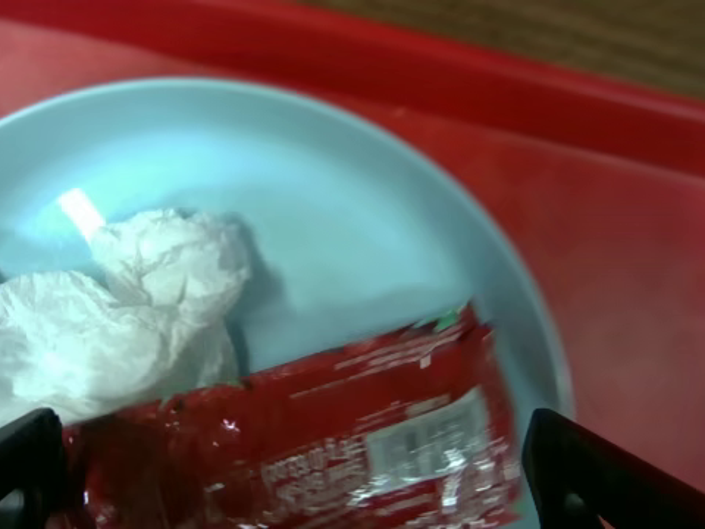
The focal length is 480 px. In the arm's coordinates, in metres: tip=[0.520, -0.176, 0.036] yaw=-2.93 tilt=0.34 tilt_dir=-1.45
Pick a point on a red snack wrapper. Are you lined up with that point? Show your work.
Red snack wrapper: pixel (357, 438)
Spot straight below the gripper: (292, 419)
Gap right in the picture ≈ 0.014 m
Gap up in the picture ≈ -0.004 m
Picture right, in the arm's axes = (cos(yaw), sin(yaw)) = (cos(-2.93), sin(-2.93)) = (-0.978, -0.210)
Picture up, in the arm's axes = (-sin(yaw), cos(yaw)) = (0.210, -0.978)
Move = gap right × picture right + gap up × picture up = 0.014 × (-0.978, -0.210) + (-0.004) × (0.210, -0.978) = (-0.015, 0.001) m
Target = tip + move = (0.520, -0.176) + (-0.015, 0.001) = (0.505, -0.175) m
Distance to move = √((-0.015)² + 0.001²) = 0.015 m
Lined up (within 0.02 m)? 0.015 < 0.02, so yes
